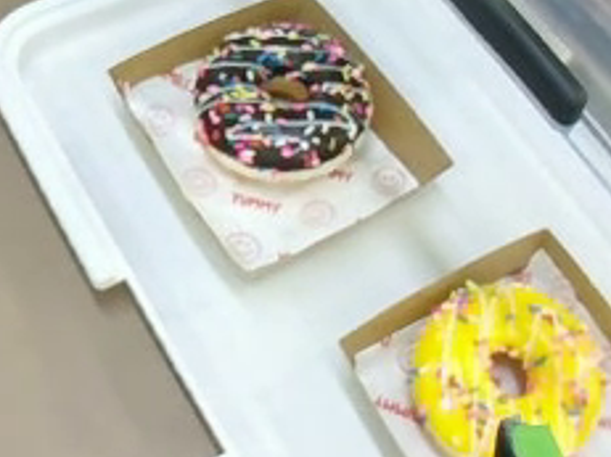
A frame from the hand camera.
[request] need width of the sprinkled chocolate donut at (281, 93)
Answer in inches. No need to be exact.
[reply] roughly 4 inches
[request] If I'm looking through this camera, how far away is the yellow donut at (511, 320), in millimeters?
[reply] roughly 431 millimeters
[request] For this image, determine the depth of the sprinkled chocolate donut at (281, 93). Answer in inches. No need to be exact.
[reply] roughly 19 inches
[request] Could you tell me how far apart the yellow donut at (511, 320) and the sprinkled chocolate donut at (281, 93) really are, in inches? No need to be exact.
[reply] roughly 6 inches
